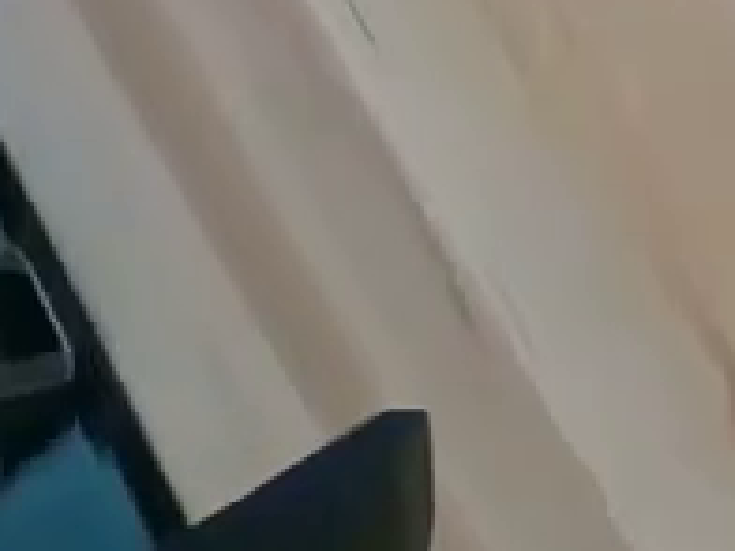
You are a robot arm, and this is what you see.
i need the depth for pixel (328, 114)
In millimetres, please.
around 311 millimetres
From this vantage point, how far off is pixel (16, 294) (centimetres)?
around 39.4 centimetres
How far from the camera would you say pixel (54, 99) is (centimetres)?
around 40.6 centimetres
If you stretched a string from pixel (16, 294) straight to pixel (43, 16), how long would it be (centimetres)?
around 8.5 centimetres
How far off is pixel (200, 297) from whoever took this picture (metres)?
around 0.360 metres
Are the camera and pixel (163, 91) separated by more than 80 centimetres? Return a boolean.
false
